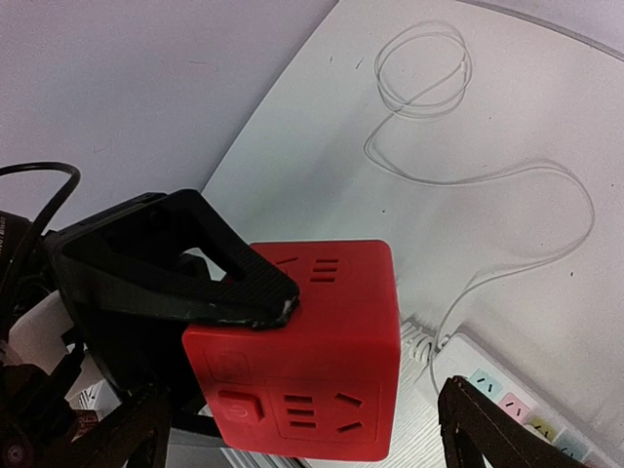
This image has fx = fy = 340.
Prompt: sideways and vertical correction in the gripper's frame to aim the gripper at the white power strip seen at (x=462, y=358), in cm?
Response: right: 16.3 and down: 15.8

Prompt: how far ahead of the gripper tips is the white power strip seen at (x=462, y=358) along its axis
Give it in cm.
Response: 15.1

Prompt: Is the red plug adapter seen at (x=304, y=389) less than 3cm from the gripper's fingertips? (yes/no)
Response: yes

